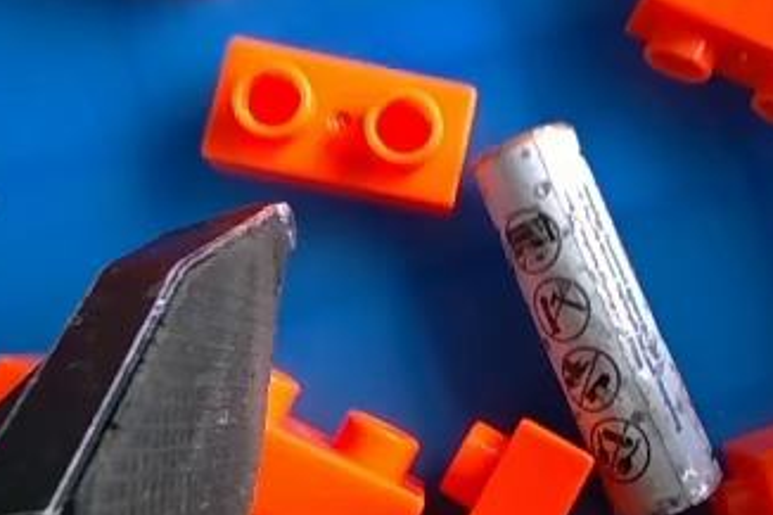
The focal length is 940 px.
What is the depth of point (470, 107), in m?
0.118
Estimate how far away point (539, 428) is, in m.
0.111
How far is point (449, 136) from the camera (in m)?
0.117
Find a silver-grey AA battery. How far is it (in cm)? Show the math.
Pixel: (620, 378)
Opposite edges: (514, 138), (677, 512)
Size in the image = √((677 − 514)² + (512 − 138)²) = 408 px
Physical size ≈ 4.9 cm
Distance from the camera = focal length × physical size ÷ size in the image = 940 × 4.9 ÷ 408 = 11.3 cm
